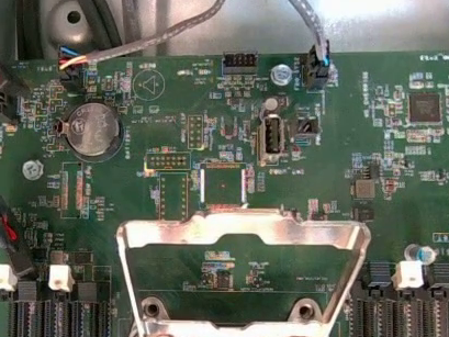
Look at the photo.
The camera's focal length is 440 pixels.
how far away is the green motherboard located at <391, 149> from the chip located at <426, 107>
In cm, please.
Approximately 2.1 cm

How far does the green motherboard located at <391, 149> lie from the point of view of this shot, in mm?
Approximately 159 mm

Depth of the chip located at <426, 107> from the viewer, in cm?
Approximately 15.9 cm

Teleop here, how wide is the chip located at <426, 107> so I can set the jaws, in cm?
Approximately 1.1 cm

